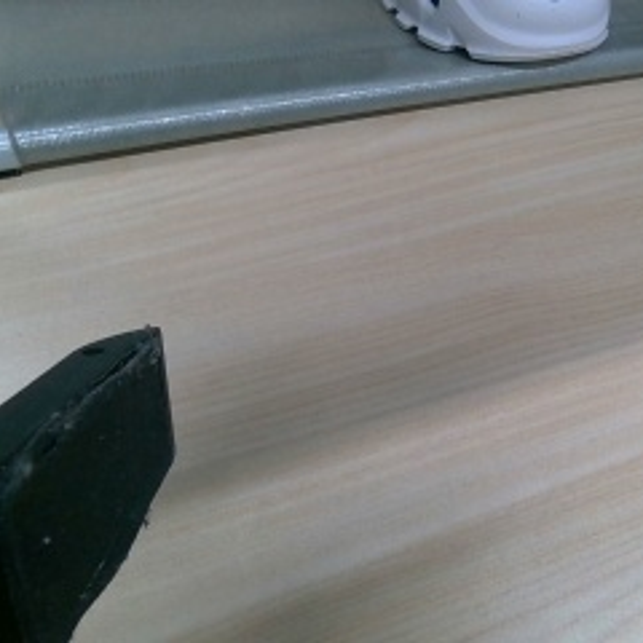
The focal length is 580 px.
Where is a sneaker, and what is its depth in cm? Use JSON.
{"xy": [505, 30], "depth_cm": 19.8}
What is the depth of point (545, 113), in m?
0.22
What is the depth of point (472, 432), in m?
0.15
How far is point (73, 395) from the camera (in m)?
0.07
